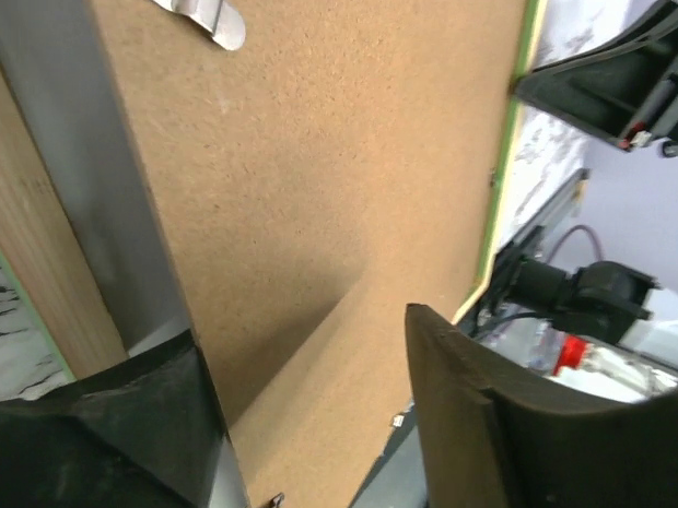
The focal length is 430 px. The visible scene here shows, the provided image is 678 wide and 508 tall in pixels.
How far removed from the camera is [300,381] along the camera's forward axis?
16.2 cm

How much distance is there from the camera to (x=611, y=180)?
27.57 inches

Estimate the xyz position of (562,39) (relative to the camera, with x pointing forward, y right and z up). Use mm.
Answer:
(401, 212, 203)

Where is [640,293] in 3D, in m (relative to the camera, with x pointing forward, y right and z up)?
(0.454, 0.327, -0.043)

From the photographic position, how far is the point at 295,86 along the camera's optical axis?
0.114 metres

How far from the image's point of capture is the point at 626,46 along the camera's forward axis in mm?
286

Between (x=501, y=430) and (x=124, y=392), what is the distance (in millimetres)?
63

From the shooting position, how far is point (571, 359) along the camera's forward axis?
1433 mm

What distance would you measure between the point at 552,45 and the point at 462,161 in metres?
0.209

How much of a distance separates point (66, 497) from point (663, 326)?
0.524m

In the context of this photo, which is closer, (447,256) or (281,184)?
(281,184)

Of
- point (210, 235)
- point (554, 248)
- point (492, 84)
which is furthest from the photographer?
point (554, 248)

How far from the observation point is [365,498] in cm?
41.6

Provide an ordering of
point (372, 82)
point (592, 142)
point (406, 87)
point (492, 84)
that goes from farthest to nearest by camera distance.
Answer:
1. point (592, 142)
2. point (492, 84)
3. point (406, 87)
4. point (372, 82)

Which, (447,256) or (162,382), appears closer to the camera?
(162,382)

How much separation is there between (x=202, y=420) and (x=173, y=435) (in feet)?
0.059

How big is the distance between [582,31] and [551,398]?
501 mm

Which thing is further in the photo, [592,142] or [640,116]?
[592,142]

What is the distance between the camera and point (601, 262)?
0.489 metres

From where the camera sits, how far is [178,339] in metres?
0.107

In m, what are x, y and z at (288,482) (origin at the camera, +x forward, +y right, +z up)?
(0.182, -0.022, -0.098)

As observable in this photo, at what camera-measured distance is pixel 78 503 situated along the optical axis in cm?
5.9

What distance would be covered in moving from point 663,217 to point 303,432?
74.6 cm
